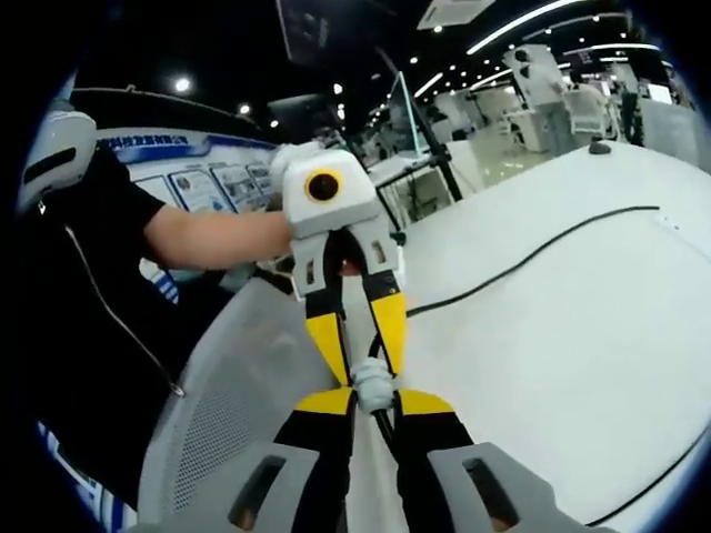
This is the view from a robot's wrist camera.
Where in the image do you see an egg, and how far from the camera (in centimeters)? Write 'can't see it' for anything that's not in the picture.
can't see it
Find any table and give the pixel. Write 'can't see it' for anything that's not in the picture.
(556, 322)
